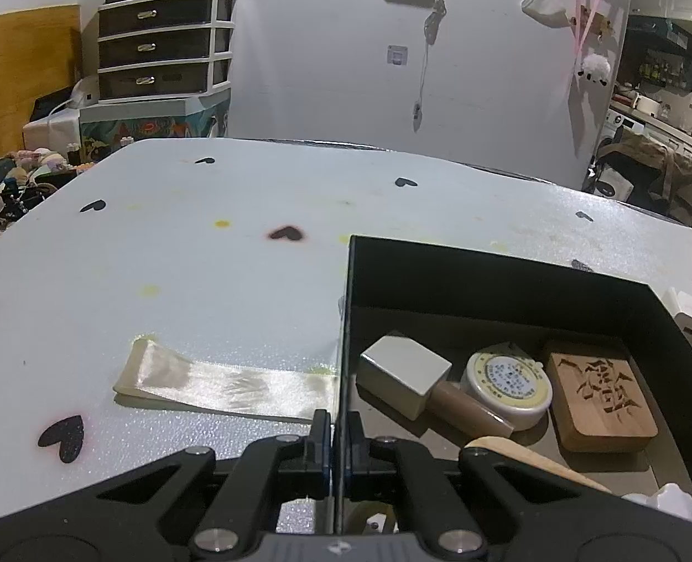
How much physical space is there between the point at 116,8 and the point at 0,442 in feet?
3.529

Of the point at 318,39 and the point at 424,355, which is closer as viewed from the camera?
the point at 424,355

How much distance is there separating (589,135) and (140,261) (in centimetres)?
129.1

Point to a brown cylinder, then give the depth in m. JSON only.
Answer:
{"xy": [469, 409], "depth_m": 0.186}

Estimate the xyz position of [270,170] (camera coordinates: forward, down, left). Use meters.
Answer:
(0.478, -0.134, 0.090)

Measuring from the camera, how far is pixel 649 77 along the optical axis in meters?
2.391

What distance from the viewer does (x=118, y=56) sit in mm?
835

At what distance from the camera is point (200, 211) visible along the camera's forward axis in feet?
1.222

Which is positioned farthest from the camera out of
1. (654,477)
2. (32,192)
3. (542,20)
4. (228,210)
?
(542,20)

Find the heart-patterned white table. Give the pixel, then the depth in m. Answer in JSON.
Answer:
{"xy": [172, 251], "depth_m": 0.311}

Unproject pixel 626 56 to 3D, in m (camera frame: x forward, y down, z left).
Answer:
(2.464, -1.945, -2.311)

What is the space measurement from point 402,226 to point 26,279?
33.8cm

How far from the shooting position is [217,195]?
1.333ft

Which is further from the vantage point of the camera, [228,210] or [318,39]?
[318,39]

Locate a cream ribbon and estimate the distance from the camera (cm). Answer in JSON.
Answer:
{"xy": [223, 382], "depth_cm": 20.6}

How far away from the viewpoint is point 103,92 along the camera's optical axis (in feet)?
2.904

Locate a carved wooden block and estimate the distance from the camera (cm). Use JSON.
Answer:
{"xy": [599, 399], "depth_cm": 19.4}

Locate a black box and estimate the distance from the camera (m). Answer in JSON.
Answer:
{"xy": [505, 274], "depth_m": 0.219}

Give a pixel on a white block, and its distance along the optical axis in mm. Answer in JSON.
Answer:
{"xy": [403, 371], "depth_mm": 199}

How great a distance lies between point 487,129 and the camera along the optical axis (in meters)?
1.120

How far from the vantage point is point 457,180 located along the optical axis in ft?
1.704

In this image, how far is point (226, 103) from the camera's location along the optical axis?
109.5cm

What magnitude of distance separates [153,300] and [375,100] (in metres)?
1.028
